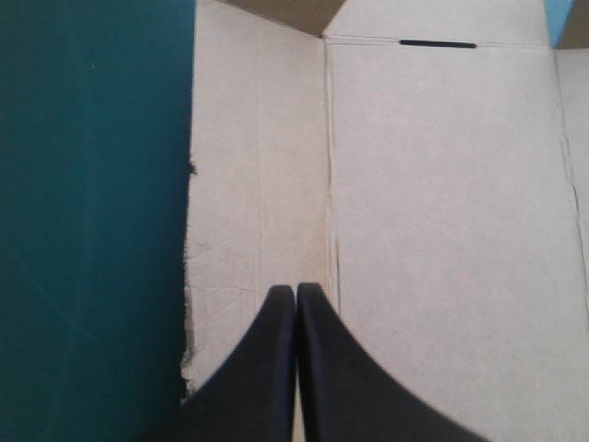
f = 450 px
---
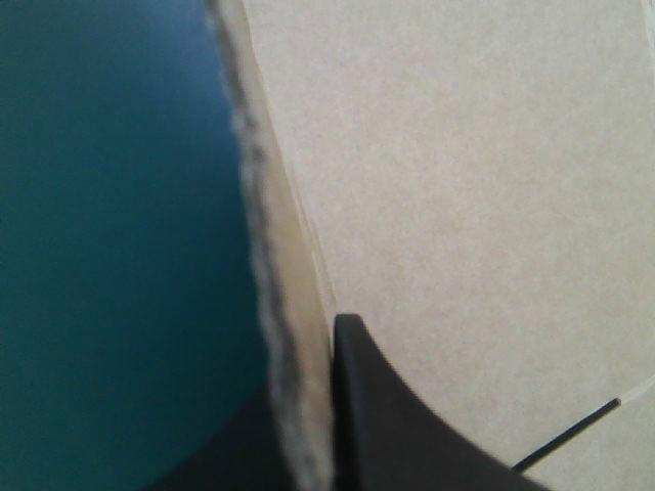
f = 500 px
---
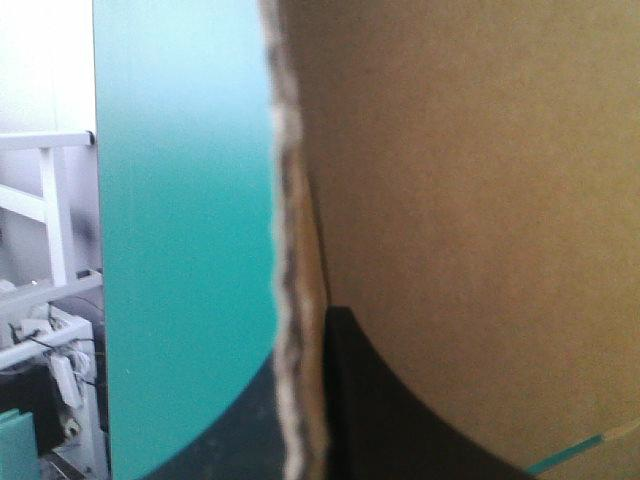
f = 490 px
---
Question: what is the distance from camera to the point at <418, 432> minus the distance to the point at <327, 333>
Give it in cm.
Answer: -3.6 centimetres

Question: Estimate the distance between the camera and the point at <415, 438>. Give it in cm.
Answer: 6.7 centimetres

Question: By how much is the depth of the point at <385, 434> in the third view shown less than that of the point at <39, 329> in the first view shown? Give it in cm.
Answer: 21.1 centimetres

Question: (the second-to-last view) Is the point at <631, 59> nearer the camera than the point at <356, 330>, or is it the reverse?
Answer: the point at <356, 330>

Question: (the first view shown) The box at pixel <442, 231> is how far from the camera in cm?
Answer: 30.9 centimetres

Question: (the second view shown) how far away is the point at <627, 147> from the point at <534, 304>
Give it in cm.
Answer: 7.7 centimetres

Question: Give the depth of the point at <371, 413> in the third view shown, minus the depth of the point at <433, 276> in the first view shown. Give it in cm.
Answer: -22.7 centimetres

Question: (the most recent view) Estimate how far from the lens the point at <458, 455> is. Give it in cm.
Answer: 6.3 centimetres

